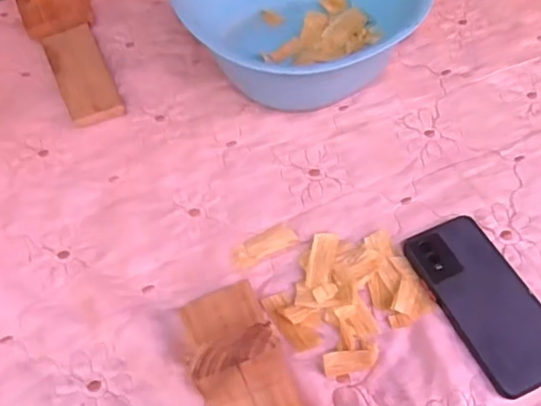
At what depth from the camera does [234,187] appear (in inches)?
23.66

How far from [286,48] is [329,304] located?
1.122 feet

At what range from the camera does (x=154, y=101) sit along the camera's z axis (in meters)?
0.682

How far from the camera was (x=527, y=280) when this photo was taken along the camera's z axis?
52.4 cm

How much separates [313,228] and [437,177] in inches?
5.68

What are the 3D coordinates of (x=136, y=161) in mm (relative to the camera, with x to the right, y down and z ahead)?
(-147, -46, 631)

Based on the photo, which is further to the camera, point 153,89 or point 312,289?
point 153,89

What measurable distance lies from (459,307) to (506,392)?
0.078 m

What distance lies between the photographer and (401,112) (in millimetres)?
648

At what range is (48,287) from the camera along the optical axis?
551mm

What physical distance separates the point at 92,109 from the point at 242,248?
25.4cm

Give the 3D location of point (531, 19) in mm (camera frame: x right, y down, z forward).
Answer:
(330, -231, 716)

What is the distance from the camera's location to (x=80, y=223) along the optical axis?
1.940ft

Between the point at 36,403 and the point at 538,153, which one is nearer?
the point at 36,403

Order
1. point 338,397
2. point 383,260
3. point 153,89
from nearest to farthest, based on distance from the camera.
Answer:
point 338,397
point 383,260
point 153,89

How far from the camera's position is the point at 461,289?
1.673 ft

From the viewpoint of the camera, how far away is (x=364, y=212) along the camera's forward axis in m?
0.574

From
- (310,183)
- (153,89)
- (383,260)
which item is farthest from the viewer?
(153,89)

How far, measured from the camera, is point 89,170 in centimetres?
62.7

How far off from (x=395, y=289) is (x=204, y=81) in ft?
1.123

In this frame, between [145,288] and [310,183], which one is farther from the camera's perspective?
[310,183]

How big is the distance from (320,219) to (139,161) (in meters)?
0.212

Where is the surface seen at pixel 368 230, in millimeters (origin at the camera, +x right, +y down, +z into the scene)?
(97, 27, 560)
